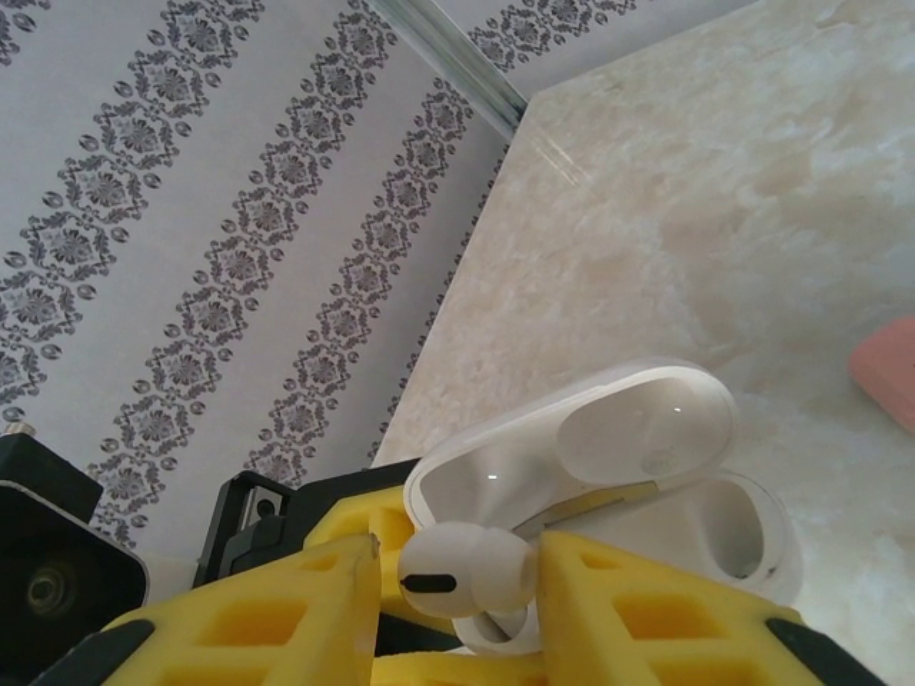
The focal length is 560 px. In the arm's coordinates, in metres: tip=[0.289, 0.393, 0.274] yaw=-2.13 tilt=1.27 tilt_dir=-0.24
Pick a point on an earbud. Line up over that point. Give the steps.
Earbud: at (459, 570)
Going straight down, the gripper lands at: (461, 561)
Error right in the image: about 0.004 m
Error up in the image: about -0.005 m
Image right, in the arm's axes = (cos(yaw), sin(yaw)) = (cos(-2.13), sin(-2.13)) = (-0.531, -0.848)
Image up, in the arm's axes = (-sin(yaw), cos(yaw)) = (0.848, -0.531)
Move = error right * image right + error up * image up = 0.004 * (-0.531, -0.848) + (-0.005) * (0.848, -0.531) = (-0.006, -0.001) m
Goal = tip + move = (0.289, 0.393) + (-0.006, -0.001) = (0.283, 0.392) m
Length of the move = sqrt((-0.006)^2 + (-0.001)^2) = 0.006 m
Lined up to begin with (within 0.02 m)? 0.006 < 0.02, so yes
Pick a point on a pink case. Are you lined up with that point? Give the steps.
Pink case: at (881, 365)
Going straight down, the gripper lands at: (461, 561)
Error right in the image: about 0.057 m
Error up in the image: about 0.138 m
Image right, in the arm's axes = (cos(yaw), sin(yaw)) = (cos(-2.13), sin(-2.13)) = (-0.531, -0.848)
Image up, in the arm's axes = (-sin(yaw), cos(yaw)) = (0.848, -0.531)
Move = error right * image right + error up * image up = 0.057 * (-0.531, -0.848) + 0.138 * (0.848, -0.531) = (0.087, -0.122) m
Goal = tip + move = (0.289, 0.393) + (0.087, -0.122) = (0.376, 0.271) m
Length of the move = sqrt(0.087^2 + (-0.122)^2) = 0.150 m
Lined up (within 0.02 m)? 0.150 >= 0.02, so no
